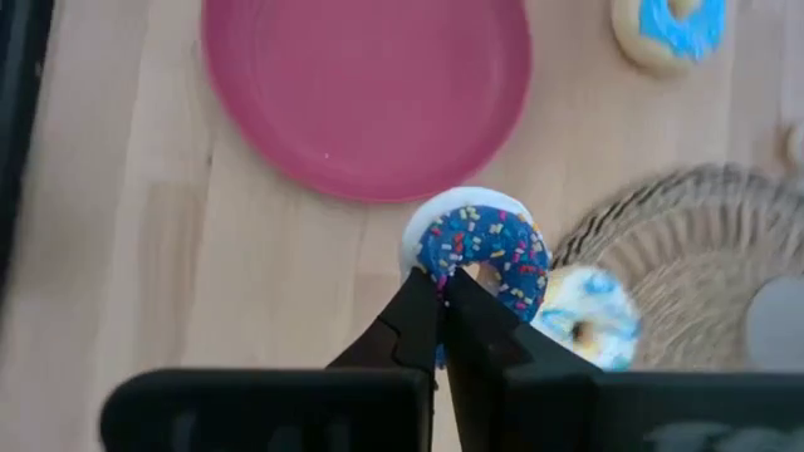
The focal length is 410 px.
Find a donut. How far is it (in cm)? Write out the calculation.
Location: (668, 30)
Edge pixels: (616, 37), (721, 37)
Size in the image = 721 - 616 = 105 px
Real size: about 7.3 cm
Distance = focal length * real size / size in the image = 410 * 7.3 / 105 = 28.5 cm
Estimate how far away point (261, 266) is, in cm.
24.9
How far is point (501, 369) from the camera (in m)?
0.059
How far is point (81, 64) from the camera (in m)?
0.234
